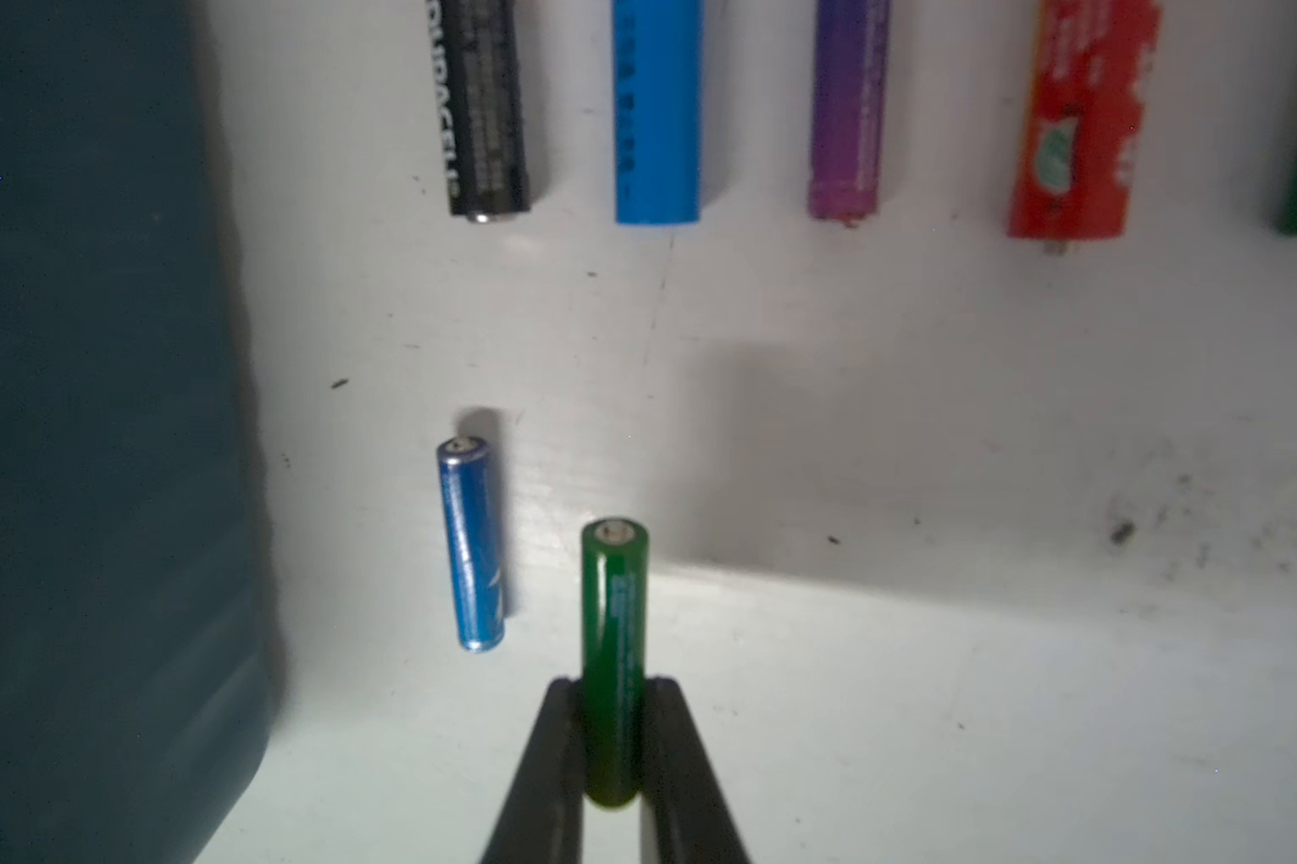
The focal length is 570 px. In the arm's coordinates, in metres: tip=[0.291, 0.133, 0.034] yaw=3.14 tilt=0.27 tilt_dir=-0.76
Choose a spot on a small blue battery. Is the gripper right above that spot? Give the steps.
Small blue battery: at (473, 549)
Spot straight below the gripper: (599, 712)
Offset right in the image ≈ -0.030 m
Offset up in the image ≈ 0.013 m
Image right, in the arm's axes = (cos(yaw), sin(yaw)) = (cos(3.14), sin(3.14)) = (-1.000, 0.002)
Image up, in the arm's axes = (-sin(yaw), cos(yaw)) = (-0.002, -1.000)
Move = offset right × image right + offset up × image up = -0.030 × (-1.000, 0.002) + 0.013 × (-0.002, -1.000) = (0.030, -0.013) m
Goal = tip + move = (0.291, 0.133) + (0.030, -0.013) = (0.321, 0.120) m
Distance to move = √(0.030² + (-0.013)²) = 0.033 m
Lined up (within 0.02 m)? 0.033 ≥ 0.02, so no
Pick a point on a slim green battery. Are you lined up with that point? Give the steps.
Slim green battery: at (612, 612)
Spot straight below the gripper: (599, 712)
Offset right in the image ≈ 0.004 m
Offset up in the image ≈ 0.023 m
Image right, in the arm's axes = (cos(yaw), sin(yaw)) = (cos(3.14), sin(3.14)) = (-1.000, 0.002)
Image up, in the arm's axes = (-sin(yaw), cos(yaw)) = (-0.002, -1.000)
Move = offset right × image right + offset up × image up = 0.004 × (-1.000, 0.002) + 0.023 × (-0.002, -1.000) = (-0.004, -0.023) m
Goal = tip + move = (0.291, 0.133) + (-0.004, -0.023) = (0.287, 0.110) m
Distance to move = √((-0.004)² + (-0.023)²) = 0.023 m
Lined up (within 0.02 m)? 0.023 ≥ 0.02, so no
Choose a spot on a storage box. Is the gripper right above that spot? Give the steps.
Storage box: at (4, 319)
Spot straight below the gripper: (599, 712)
Offset right in the image ≈ -0.076 m
Offset up in the image ≈ 0.061 m
Image right, in the arm's axes = (cos(yaw), sin(yaw)) = (cos(3.14), sin(3.14)) = (-1.000, 0.002)
Image up, in the arm's axes = (-sin(yaw), cos(yaw)) = (-0.002, -1.000)
Move = offset right × image right + offset up × image up = -0.076 × (-1.000, 0.002) + 0.061 × (-0.002, -1.000) = (0.076, -0.061) m
Goal = tip + move = (0.291, 0.133) + (0.076, -0.061) = (0.367, 0.072) m
Distance to move = √(0.076² + (-0.061)²) = 0.097 m
Lined up (within 0.02 m)? 0.097 ≥ 0.02, so no
